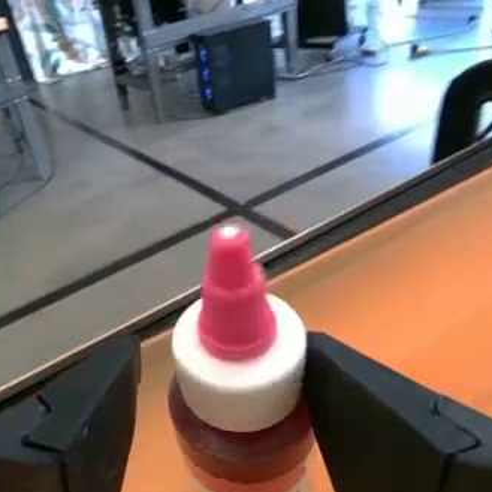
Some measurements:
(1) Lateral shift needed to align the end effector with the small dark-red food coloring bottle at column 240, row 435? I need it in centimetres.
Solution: right: 0.2
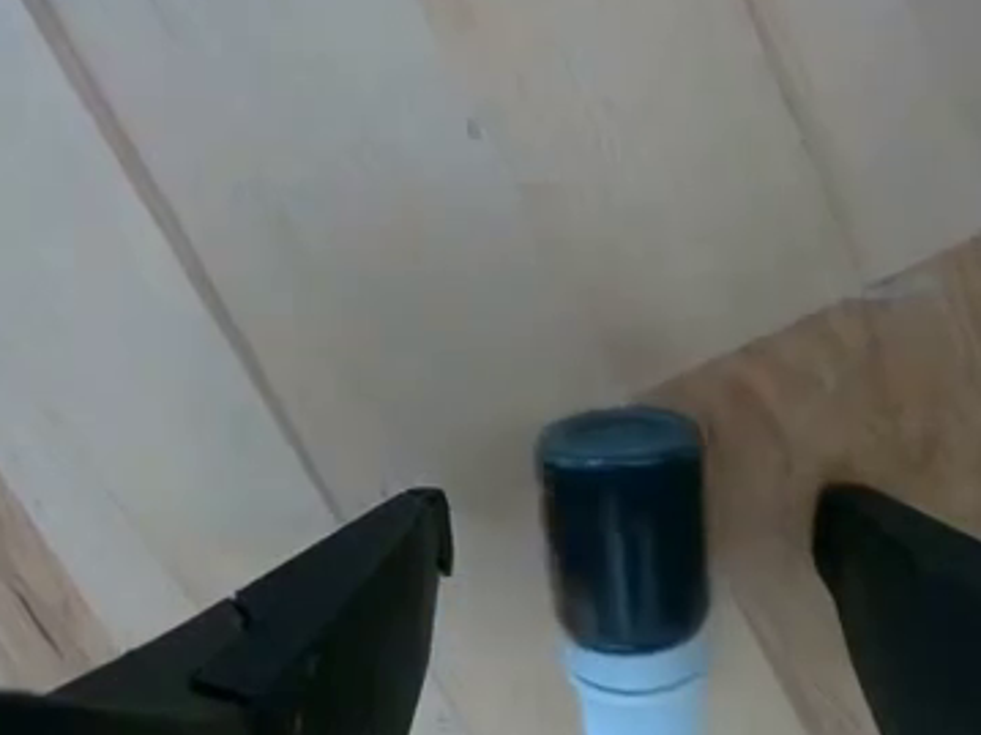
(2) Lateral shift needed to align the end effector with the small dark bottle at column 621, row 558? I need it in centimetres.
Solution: left: 0.4
